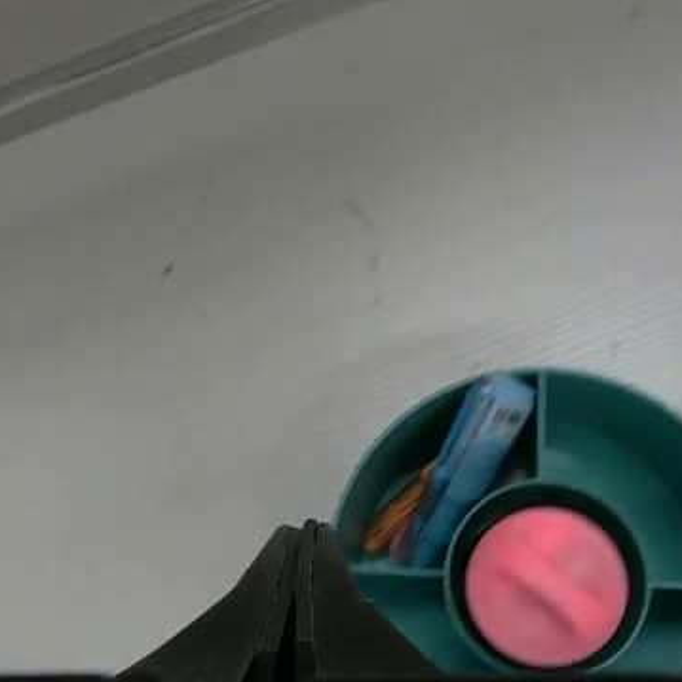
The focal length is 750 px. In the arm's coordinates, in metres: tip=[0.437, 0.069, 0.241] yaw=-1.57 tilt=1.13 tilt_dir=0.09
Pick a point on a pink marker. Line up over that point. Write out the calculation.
Pink marker: pixel (548, 587)
Going straight down, the gripper lands at: (383, 579)
Error right in the picture ≈ 0.050 m
Error up in the picture ≈ -0.007 m
Picture right, in the arm's axes = (cos(yaw), sin(yaw)) = (cos(-1.57), sin(-1.57)) = (0.001, -1.000)
Picture up, in the arm's axes = (-sin(yaw), cos(yaw)) = (1.000, 0.001)
Move = error right × picture right + error up × picture up = 0.050 × (0.001, -1.000) + (-0.007) × (1.000, 0.001) = (-0.007, -0.050) m
New position = tip + move = (0.437, 0.069) + (-0.007, -0.050) = (0.430, 0.019) m
Length of the move = √((-0.007)² + (-0.050)²) = 0.050 m
Lined up before the move (within 0.02 m)? 0.050 ≥ 0.02, so no
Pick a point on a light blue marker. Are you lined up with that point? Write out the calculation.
Light blue marker: pixel (481, 456)
Going straight down, the gripper lands at: (383, 579)
Error right in the picture ≈ 0.036 m
Error up in the picture ≈ 0.043 m
Picture right, in the arm's axes = (cos(yaw), sin(yaw)) = (cos(-1.57), sin(-1.57)) = (0.001, -1.000)
Picture up, in the arm's axes = (-sin(yaw), cos(yaw)) = (1.000, 0.001)
Move = error right × picture right + error up × picture up = 0.036 × (0.001, -1.000) + 0.043 × (1.000, 0.001) = (0.043, -0.036) m
New position = tip + move = (0.437, 0.069) + (0.043, -0.036) = (0.480, 0.033) m
Length of the move = √(0.043² + (-0.036)²) = 0.056 m
Lined up (within 0.02 m)? 0.056 ≥ 0.02, so no
